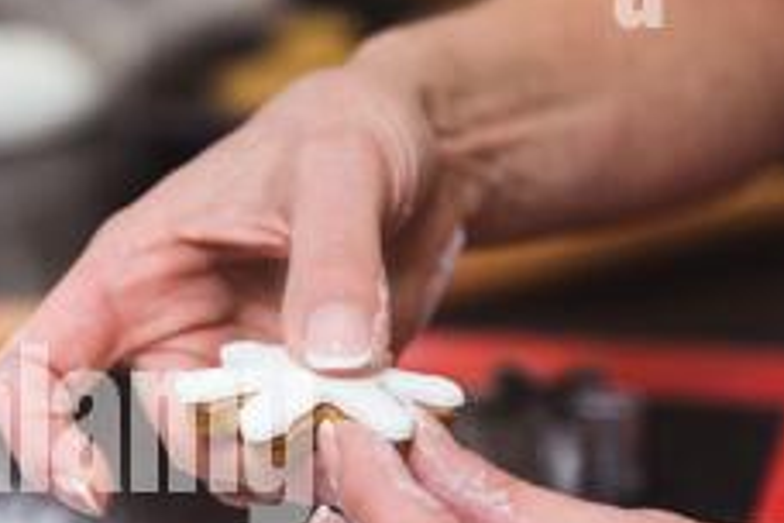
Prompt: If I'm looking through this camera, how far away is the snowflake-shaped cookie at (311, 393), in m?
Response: Somewhere near 0.788 metres.

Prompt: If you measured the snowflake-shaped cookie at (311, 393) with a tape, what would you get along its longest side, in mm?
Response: About 69 millimetres.

